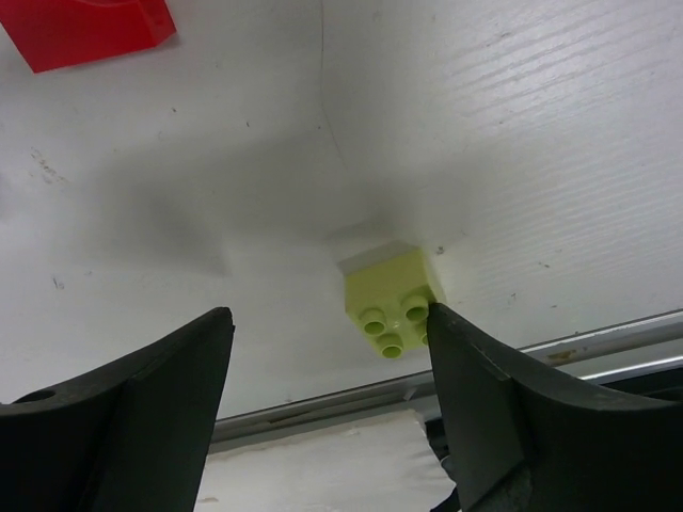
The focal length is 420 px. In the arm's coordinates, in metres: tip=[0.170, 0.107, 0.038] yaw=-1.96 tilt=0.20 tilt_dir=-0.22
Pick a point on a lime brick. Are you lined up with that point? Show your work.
Lime brick: at (392, 310)
Spot straight below the gripper: (332, 276)
Offset right in the image ~ 0.022 m
Offset up in the image ~ -0.002 m
Image right, in the arm's axes = (cos(yaw), sin(yaw)) = (cos(-1.96), sin(-1.96)) = (-0.379, -0.925)
Image up, in the arm's axes = (-sin(yaw), cos(yaw)) = (0.925, -0.379)
Move = offset right * image right + offset up * image up = 0.022 * (-0.379, -0.925) + (-0.002) * (0.925, -0.379) = (-0.010, -0.020) m
Target = tip + move = (0.170, 0.107) + (-0.010, -0.020) = (0.160, 0.087) m
Distance to move = sqrt((-0.010)**2 + (-0.020)**2) = 0.022 m
Lined up (within 0.02 m)? 0.022 >= 0.02, so no
